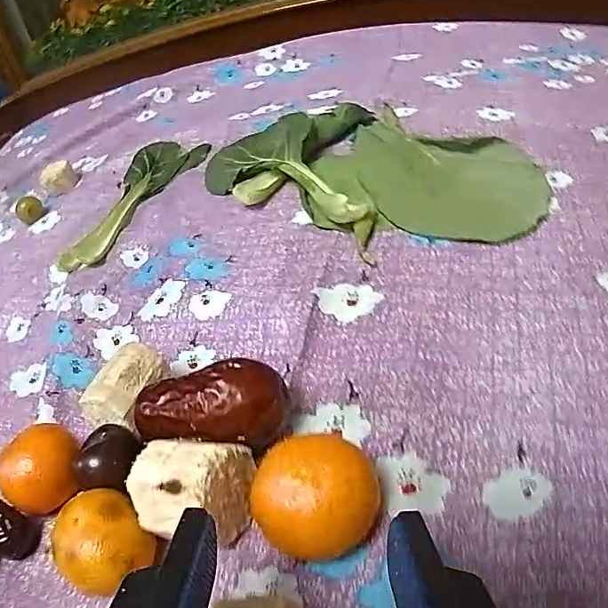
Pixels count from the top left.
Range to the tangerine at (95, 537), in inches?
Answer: around 5.6 in
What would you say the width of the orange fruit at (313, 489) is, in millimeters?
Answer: around 35 mm
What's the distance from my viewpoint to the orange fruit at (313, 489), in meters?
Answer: around 0.138 m
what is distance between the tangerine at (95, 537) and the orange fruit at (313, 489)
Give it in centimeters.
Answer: around 6.4 cm
